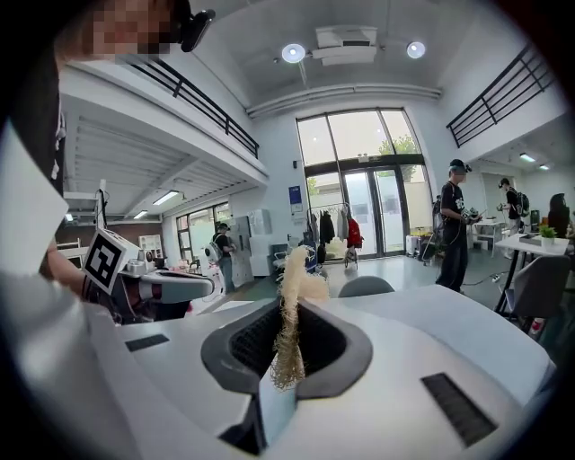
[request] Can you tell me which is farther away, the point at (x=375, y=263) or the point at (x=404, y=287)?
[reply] The point at (x=375, y=263).
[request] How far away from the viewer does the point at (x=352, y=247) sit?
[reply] 2.98 m.
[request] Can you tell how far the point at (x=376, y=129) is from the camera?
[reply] 3.05 m.
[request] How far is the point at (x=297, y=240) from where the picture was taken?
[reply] 3.04 m.
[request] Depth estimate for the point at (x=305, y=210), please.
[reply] 3.44 m.
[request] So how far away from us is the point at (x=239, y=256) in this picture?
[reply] 3.48 m.
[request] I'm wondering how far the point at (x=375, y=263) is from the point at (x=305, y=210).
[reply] 2.19 m.
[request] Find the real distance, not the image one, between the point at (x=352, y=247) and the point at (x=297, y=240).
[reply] 1.30 m.
